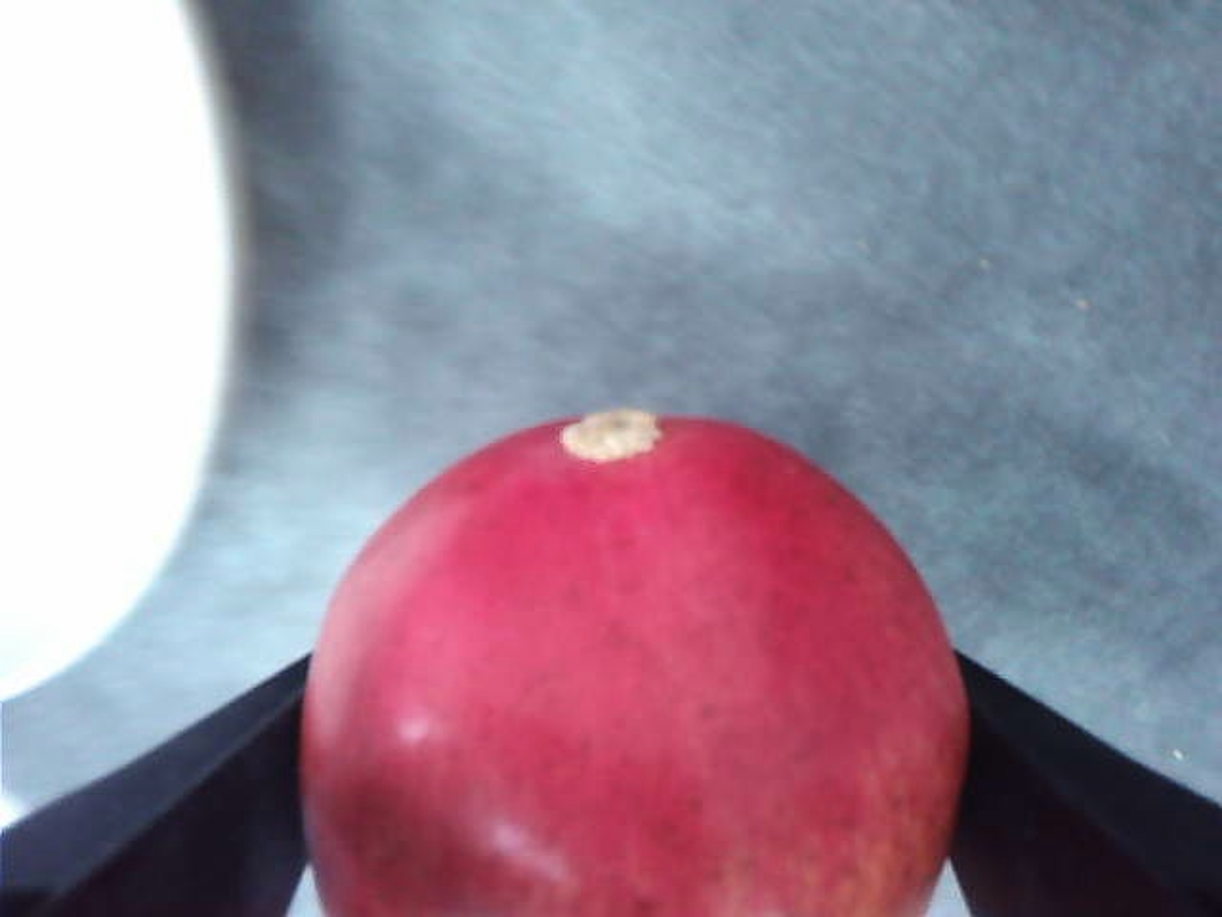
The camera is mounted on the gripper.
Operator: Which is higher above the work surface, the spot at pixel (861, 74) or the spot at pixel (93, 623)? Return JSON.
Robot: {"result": "spot at pixel (93, 623)"}
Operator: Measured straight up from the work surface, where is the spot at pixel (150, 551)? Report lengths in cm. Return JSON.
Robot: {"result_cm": 1.8}
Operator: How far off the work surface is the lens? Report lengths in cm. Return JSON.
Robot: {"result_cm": 14.5}
